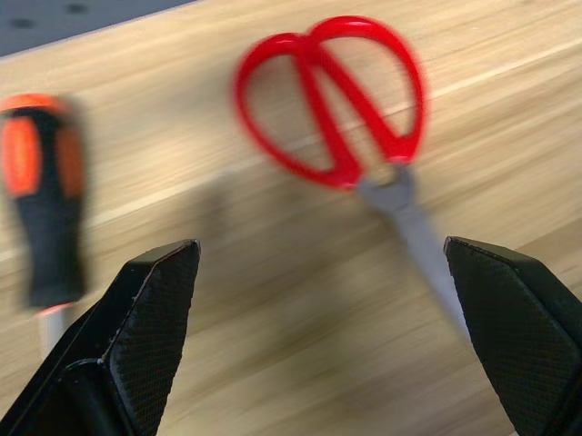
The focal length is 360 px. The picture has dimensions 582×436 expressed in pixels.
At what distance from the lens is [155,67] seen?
0.172 metres

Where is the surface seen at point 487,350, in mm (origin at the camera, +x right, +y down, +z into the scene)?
(46, 30, 81)

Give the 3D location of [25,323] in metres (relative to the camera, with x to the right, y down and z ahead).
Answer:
(-0.102, 0.040, 0.139)

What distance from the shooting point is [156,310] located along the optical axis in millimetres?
73

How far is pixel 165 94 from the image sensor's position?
6.61 inches

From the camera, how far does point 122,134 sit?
0.162 metres

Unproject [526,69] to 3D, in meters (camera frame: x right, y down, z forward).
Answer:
(0.121, -0.077, 0.177)

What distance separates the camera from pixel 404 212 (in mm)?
149

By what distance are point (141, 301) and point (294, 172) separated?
0.101 meters

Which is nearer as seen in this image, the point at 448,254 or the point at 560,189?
the point at 448,254

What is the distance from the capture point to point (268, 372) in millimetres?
138

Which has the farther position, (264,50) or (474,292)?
(264,50)

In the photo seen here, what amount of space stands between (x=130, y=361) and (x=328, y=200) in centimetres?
11.0

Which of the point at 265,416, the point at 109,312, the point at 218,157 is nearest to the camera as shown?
the point at 109,312

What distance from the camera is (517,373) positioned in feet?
0.231

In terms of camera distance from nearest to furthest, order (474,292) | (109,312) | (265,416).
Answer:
(109,312) < (474,292) < (265,416)

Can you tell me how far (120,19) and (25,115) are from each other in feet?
0.230

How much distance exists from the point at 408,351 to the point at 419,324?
0.012m

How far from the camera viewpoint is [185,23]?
0.585 ft

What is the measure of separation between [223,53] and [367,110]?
0.077 meters

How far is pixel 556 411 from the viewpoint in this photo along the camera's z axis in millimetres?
61

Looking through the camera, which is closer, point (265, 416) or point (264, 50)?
point (265, 416)

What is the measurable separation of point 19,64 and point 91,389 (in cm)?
17.8
